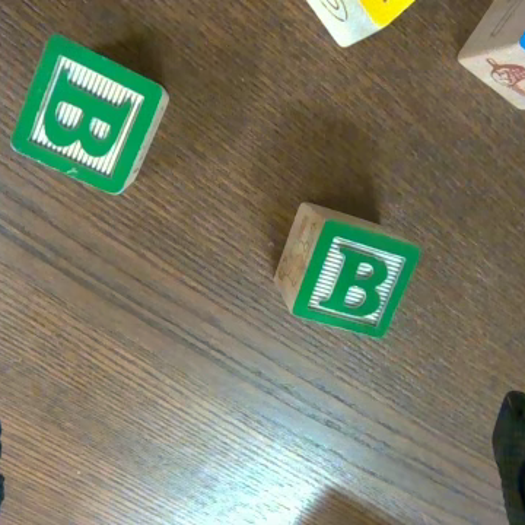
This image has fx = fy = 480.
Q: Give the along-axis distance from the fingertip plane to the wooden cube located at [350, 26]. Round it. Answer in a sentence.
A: That'd be 3 in.
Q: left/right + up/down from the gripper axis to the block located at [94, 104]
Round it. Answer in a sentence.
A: Shift 1 in to the left and 2 in up.
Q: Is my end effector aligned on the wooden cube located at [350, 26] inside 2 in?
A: no
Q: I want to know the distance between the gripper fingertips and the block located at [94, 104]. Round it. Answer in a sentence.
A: I'd put it at 3 in.
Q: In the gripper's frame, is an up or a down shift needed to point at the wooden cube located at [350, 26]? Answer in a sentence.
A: Shift up.
